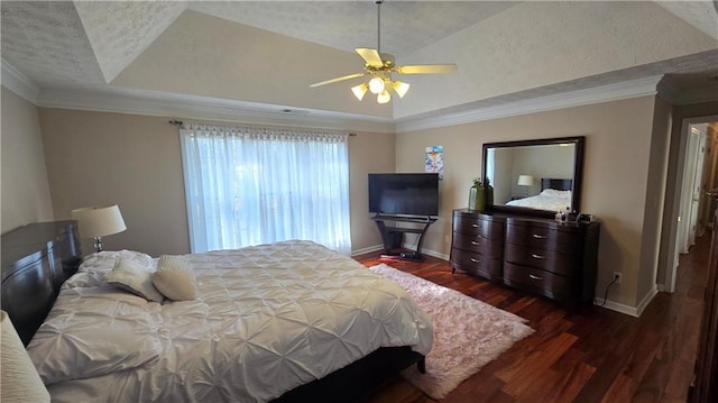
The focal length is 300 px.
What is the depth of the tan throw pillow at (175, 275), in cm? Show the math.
Edge pixels: (174, 255), (174, 301)
Real span ≈ 29.2 cm
Span in the image = 301 − 255 = 46 px
Depth = focal length × real span ÷ span in the image = 300 × 29.2 ÷ 46 = 190.4 cm
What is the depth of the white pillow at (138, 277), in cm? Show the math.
Edge pixels: (107, 274), (164, 299)
Real span ≈ 38.1 cm
Span in the image = √((164 − 107)² + (299 − 274)²) = 62 px
Depth = focal length × real span ÷ span in the image = 300 × 38.1 ÷ 62 = 184.4 cm
